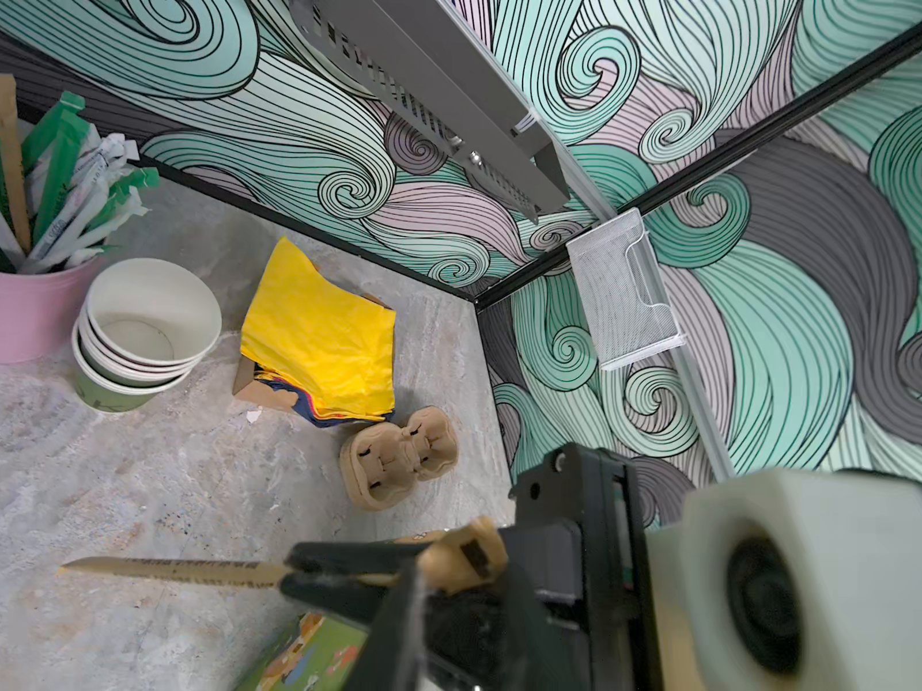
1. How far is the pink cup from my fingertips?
42.4cm.
